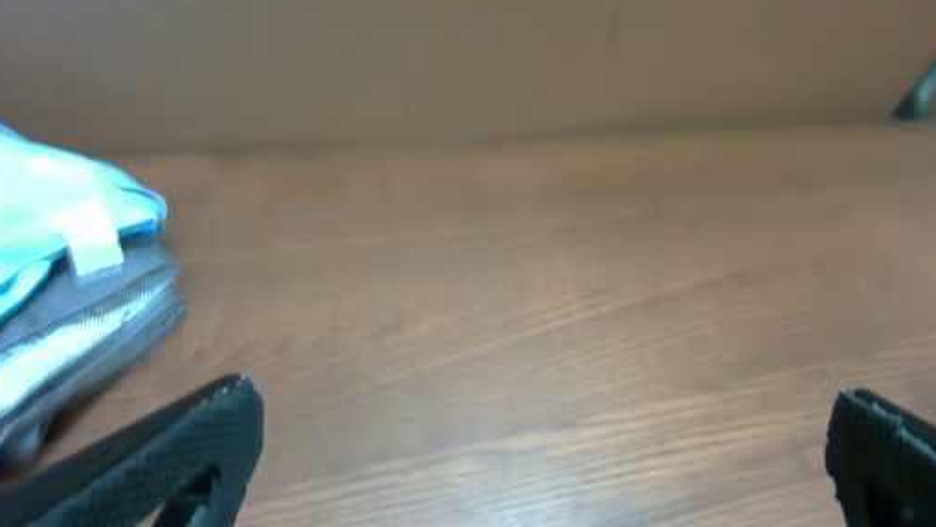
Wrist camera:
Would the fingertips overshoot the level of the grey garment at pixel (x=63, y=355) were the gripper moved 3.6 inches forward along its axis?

no

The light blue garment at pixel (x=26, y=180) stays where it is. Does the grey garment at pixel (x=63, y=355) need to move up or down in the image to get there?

up

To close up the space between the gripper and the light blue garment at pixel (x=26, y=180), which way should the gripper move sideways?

left

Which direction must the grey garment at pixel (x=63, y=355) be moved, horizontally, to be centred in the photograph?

right

